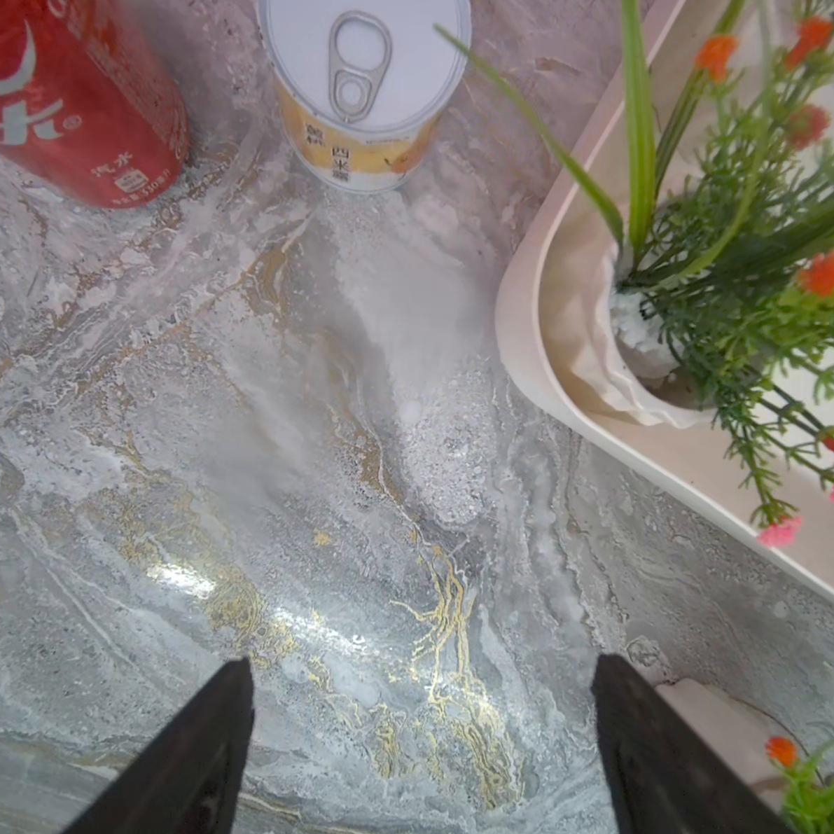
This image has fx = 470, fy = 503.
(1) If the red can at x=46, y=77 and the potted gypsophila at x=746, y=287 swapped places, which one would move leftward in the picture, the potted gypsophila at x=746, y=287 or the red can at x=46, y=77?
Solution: the potted gypsophila
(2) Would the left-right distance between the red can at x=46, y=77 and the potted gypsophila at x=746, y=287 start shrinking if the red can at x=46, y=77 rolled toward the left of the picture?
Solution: no
